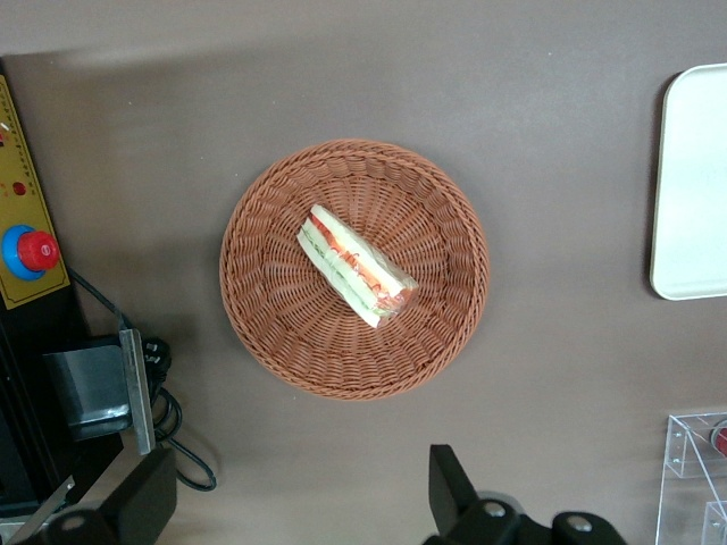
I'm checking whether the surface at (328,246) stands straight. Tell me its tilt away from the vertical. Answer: 43 deg
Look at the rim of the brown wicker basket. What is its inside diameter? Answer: 27.2 cm
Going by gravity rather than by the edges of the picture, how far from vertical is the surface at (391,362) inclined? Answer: 38 deg
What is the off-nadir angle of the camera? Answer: 14 deg
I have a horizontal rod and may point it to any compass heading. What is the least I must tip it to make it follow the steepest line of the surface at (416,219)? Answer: 10 deg
